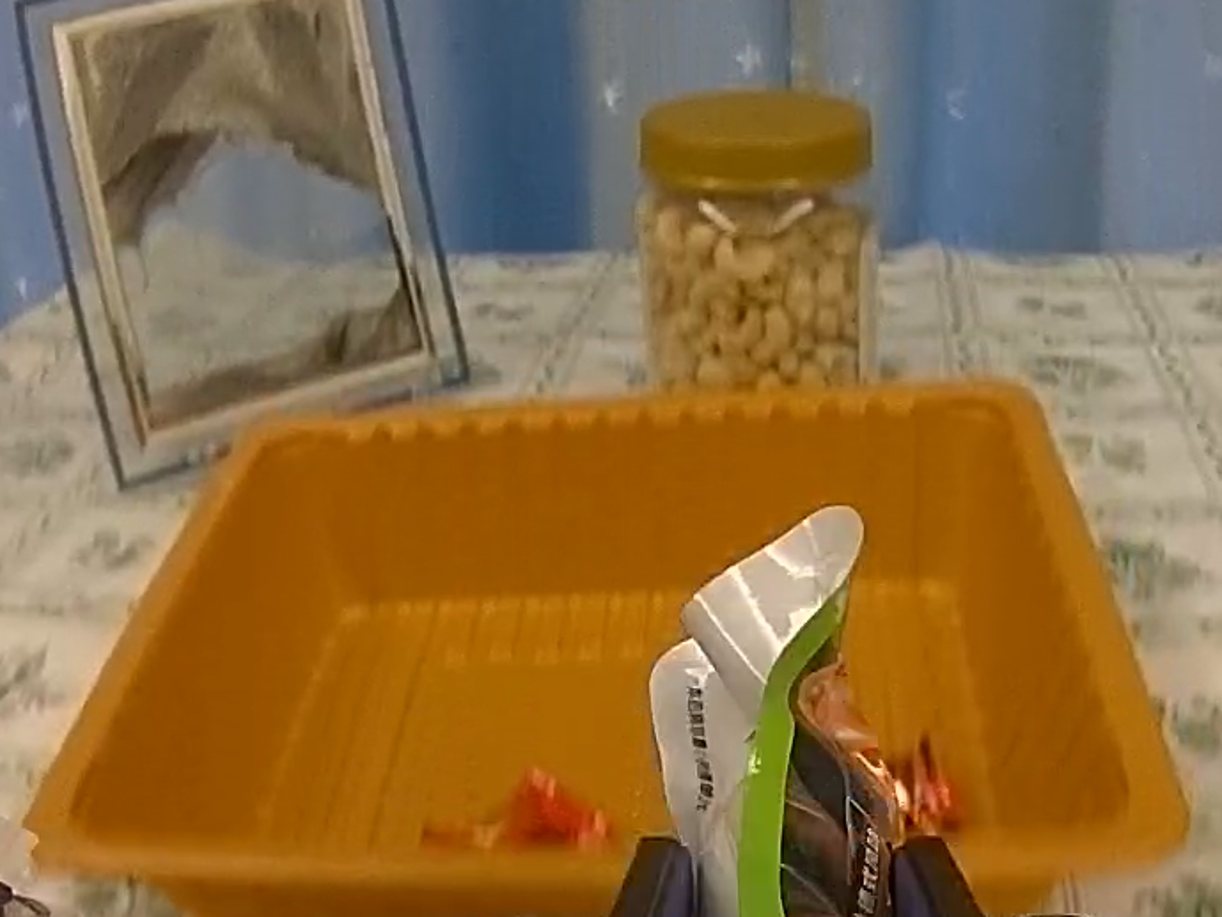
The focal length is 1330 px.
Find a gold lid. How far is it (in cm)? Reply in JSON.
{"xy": [758, 139], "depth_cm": 48.4}
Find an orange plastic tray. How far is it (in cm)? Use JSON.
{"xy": [364, 564], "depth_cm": 45.0}
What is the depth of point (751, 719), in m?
0.117
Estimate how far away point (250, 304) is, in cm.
54.1
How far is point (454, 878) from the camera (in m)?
0.267
